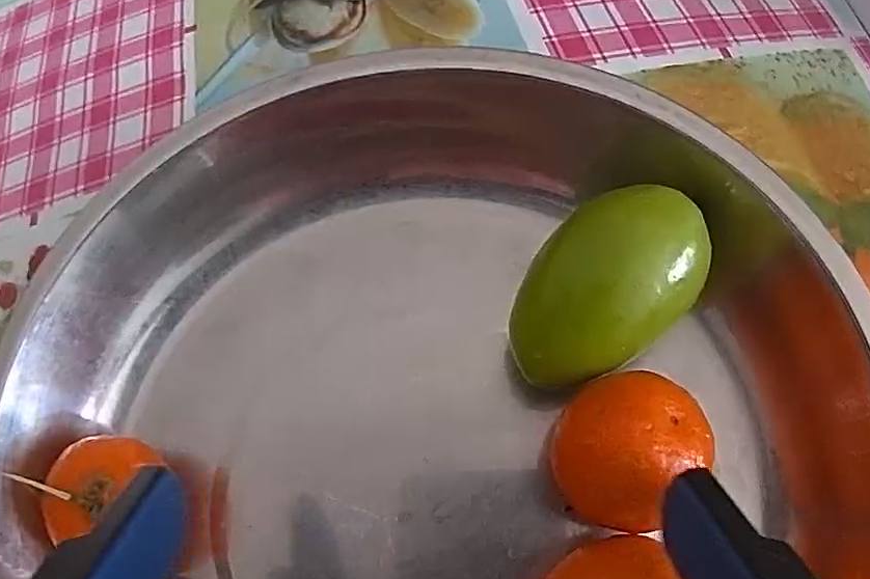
Prompt: If a printer prints this photo starting from its top edge, which of the small orange at [627, 432] or the green fruit at [622, 268] gets printed first?
Response: the green fruit

Prompt: Suppose the gripper picks items starting from the bottom of the frame and working up. Which of the small orange at [627, 432] or the green fruit at [622, 268] does it pick first?
Response: the small orange

Prompt: Of two statements, 'the steel bowl at [281, 301] is left of the centre' and 'the steel bowl at [281, 301] is right of the centre', which is false, the first or the second?
Response: the second

